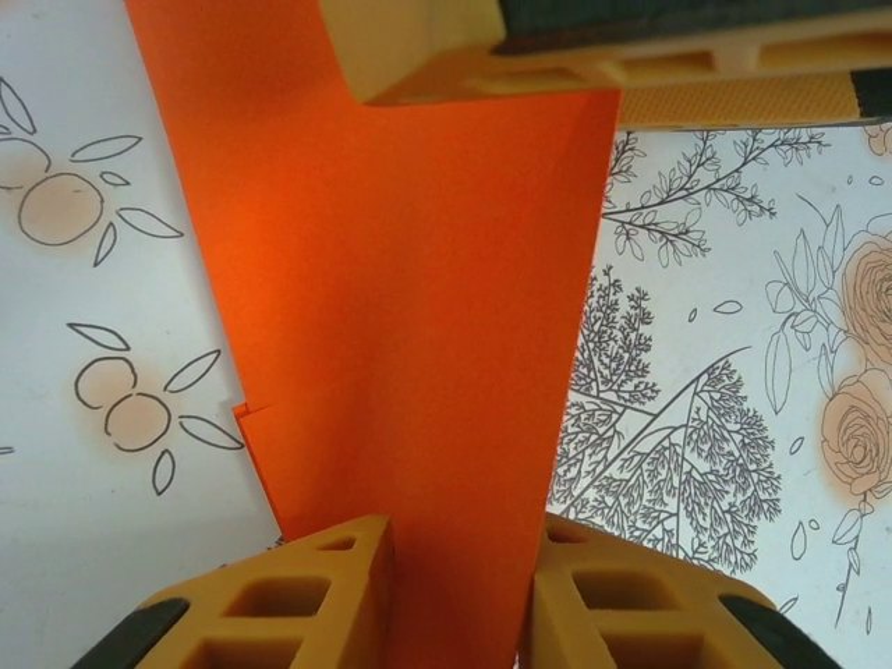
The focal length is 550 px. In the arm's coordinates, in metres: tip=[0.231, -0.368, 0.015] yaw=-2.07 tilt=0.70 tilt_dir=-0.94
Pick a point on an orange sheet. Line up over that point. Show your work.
Orange sheet: pixel (397, 254)
Going straight down, the gripper lands at: (451, 539)
Error right in the image: about -0.011 m
Error up in the image: about 0.047 m
Image right, in the arm's axes = (cos(yaw), sin(yaw)) = (cos(-2.07), sin(-2.07)) = (-0.479, -0.878)
Image up, in the arm's axes = (-sin(yaw), cos(yaw)) = (0.878, -0.479)
Move = error right * image right + error up * image up = -0.011 * (-0.479, -0.878) + 0.047 * (0.878, -0.479) = (0.047, -0.013) m
Goal = tip + move = (0.231, -0.368) + (0.047, -0.013) = (0.278, -0.381) m
Length of the move = sqrt(0.047^2 + (-0.013)^2) = 0.049 m
Lined up before moving (within 0.02 m)? 0.049 >= 0.02, so no
